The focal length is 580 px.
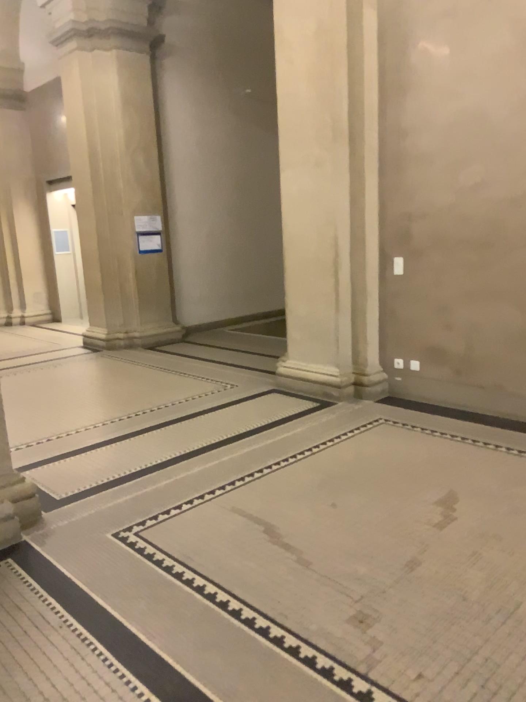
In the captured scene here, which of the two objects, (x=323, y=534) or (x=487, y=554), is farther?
(x=323, y=534)

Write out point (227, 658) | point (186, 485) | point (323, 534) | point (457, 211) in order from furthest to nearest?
point (457, 211)
point (186, 485)
point (323, 534)
point (227, 658)

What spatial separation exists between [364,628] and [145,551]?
3.70 ft

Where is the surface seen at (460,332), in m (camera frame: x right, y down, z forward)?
(1.61, -0.09, 4.66)

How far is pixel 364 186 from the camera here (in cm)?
485

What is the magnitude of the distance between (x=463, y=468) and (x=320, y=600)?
1.57m

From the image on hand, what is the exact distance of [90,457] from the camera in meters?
3.99

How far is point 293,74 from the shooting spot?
15.8ft

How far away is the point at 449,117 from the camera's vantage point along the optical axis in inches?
174

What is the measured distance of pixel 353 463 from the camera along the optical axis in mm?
3701

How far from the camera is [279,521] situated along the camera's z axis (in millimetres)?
3006

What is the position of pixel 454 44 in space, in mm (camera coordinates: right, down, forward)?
(1437, -2227, 4293)

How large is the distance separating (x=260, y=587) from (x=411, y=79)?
3.97 m

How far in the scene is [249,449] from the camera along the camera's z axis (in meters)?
4.02

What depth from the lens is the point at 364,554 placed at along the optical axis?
2672mm

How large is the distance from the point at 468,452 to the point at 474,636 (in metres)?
1.83

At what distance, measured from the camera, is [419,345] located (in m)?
4.98

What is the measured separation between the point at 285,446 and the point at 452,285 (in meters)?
1.91

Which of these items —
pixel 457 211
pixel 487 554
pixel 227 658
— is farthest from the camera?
pixel 457 211

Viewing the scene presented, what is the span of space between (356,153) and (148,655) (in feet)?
13.3

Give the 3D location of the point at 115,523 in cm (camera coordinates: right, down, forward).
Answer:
(-78, 96, 307)
